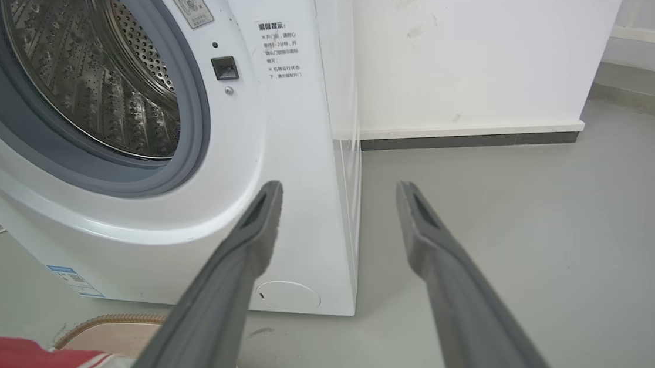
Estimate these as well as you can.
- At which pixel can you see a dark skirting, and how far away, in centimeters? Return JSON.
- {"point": [465, 139], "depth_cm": 93}
